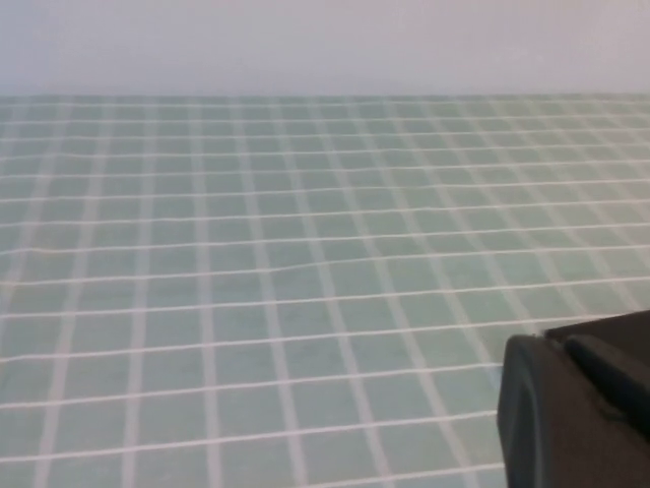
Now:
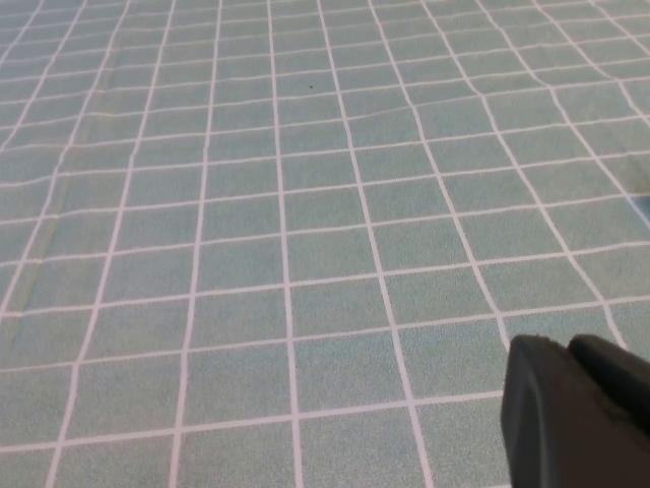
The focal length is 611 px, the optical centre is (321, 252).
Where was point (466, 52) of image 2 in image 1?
[365, 210]
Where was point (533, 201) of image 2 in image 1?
[416, 366]
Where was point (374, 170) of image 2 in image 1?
[287, 325]
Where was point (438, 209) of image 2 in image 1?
[340, 370]
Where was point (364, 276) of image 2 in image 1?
[277, 434]
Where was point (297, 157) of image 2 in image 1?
[221, 307]
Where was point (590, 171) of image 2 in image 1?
[456, 337]
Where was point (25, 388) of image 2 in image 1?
out of view
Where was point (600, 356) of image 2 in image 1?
on the gripper
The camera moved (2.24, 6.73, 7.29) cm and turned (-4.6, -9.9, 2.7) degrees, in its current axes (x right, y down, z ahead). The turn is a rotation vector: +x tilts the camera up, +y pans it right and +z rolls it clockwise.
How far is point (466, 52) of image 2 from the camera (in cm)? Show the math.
Same point in image 1: (365, 210)
Lens distortion: small
Without the rotation = (365, 210) rotated by (4.6, 9.9, -2.7) degrees = (471, 154)
Shift in y = 154 - 52 = 102 px
Pixels from centre = 154 - 252 = -98 px
Depth = (focal length * move down - pixels from centre * move ahead) / shift = (611 * 6.73 - (-98) * 7.29) / 102 = (4112.03 - (-714.42)) / 102 = 4826.45 / 102 = 47.3 cm
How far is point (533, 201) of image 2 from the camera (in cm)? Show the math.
Same point in image 1: (416, 366)
Lens distortion: small
Without the rotation = (416, 366) rotated by (4.6, 9.9, -2.7) degrees = (531, 312)
Shift in y = 312 - 201 = 111 px
Pixels from centre = 312 - 252 = 60 px
Depth = (focal length * move down - pixels from centre * move ahead) / shift = (611 * 6.73 - 60 * 7.29) / 111 = (4112.03 - 437.4) / 111 = 3674.63 / 111 = 33.1 cm
